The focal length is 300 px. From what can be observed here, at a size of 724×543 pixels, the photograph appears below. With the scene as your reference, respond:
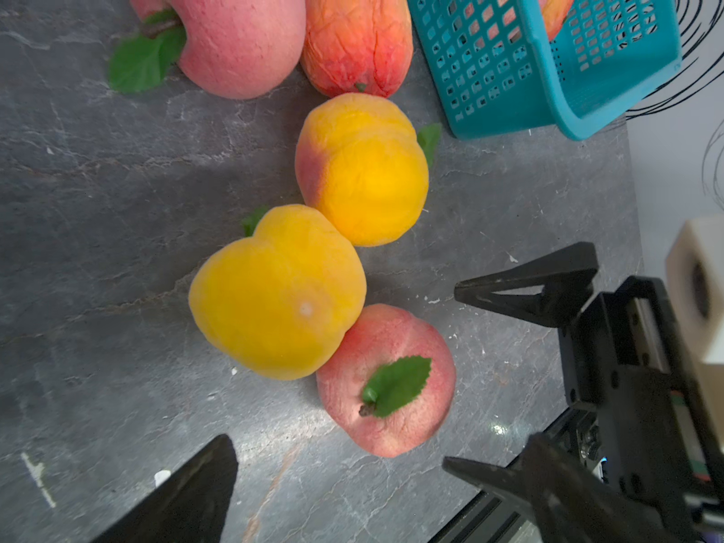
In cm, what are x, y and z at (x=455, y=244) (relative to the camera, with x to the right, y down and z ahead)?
(8.6, -2.3, 27.5)

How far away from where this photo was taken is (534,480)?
0.283ft

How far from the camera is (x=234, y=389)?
0.570ft

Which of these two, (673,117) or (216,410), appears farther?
(673,117)

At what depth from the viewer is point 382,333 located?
0.16m

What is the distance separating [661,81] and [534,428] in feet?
1.18

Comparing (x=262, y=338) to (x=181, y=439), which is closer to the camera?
(x=262, y=338)

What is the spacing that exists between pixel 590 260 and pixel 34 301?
0.867 ft

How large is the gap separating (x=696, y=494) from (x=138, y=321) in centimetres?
23.9

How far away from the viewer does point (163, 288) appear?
160 millimetres

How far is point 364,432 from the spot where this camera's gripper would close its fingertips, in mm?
71

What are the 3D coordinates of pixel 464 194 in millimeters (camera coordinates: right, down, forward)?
(99, -68, 286)

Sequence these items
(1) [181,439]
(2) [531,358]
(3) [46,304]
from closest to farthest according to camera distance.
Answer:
(3) [46,304], (1) [181,439], (2) [531,358]

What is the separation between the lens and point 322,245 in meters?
0.13

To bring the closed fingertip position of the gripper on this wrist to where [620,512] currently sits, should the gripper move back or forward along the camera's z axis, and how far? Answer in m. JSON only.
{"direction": "back", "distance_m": 0.035}

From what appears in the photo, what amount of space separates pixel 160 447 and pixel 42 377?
0.06 m

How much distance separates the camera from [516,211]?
0.33 m

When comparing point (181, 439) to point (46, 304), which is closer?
point (46, 304)

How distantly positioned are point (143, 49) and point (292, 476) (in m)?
0.22

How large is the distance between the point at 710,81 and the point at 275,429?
0.79 metres

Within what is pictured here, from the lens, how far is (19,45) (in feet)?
0.46

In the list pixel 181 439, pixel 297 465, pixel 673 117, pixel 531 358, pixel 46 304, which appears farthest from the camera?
pixel 673 117

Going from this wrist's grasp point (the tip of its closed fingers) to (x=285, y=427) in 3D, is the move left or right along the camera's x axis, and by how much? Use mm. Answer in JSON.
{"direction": "left", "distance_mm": 52}

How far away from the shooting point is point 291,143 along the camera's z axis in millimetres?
199

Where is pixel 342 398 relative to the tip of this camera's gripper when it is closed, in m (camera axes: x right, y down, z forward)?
(-0.015, 0.011, 0.064)

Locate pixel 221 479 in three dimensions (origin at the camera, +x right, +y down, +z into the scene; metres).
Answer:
(-0.040, 0.056, 0.089)

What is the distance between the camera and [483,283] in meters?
0.18
